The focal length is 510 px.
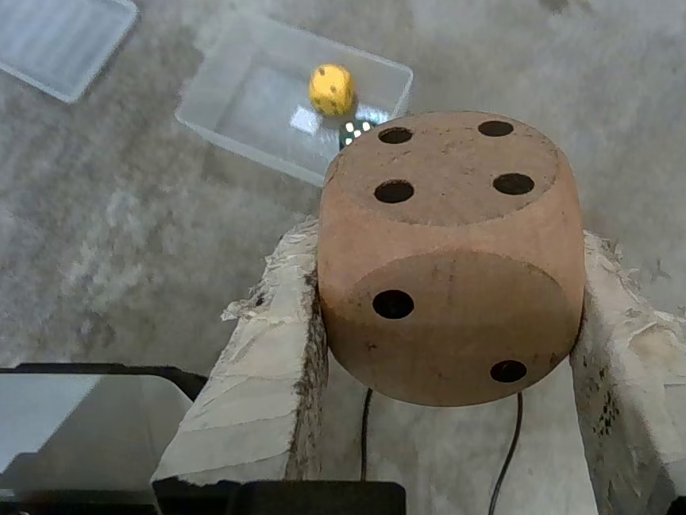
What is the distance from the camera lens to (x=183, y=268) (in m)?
0.724

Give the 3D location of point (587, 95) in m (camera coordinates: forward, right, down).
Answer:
(0.681, 0.341, -0.226)

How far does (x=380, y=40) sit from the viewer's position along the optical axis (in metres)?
0.753

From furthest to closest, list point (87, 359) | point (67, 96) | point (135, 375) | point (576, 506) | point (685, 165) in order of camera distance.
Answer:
point (67, 96) → point (87, 359) → point (685, 165) → point (576, 506) → point (135, 375)

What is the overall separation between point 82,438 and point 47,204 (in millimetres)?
467

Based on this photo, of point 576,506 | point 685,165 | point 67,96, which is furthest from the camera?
point 67,96

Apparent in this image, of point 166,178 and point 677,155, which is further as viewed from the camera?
point 166,178

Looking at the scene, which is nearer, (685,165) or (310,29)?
(685,165)

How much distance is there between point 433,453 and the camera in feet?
2.001

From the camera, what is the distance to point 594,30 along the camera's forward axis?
70.2 cm

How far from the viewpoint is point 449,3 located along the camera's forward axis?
74.9 centimetres

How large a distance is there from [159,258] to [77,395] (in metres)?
0.318

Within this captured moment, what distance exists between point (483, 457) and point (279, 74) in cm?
59.8

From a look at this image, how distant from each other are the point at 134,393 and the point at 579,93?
65.4cm

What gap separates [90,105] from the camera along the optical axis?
0.807 meters

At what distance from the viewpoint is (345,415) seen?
0.640 meters

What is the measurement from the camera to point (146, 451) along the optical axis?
1.373ft

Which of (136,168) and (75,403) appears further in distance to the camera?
(136,168)

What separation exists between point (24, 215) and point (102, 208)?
0.117 metres

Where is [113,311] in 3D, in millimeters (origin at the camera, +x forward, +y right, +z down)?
(728, -309, 75)

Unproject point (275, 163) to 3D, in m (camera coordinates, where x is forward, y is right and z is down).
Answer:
(0.705, -0.088, -0.126)

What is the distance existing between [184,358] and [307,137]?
13.54 inches

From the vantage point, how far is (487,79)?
71.2 cm
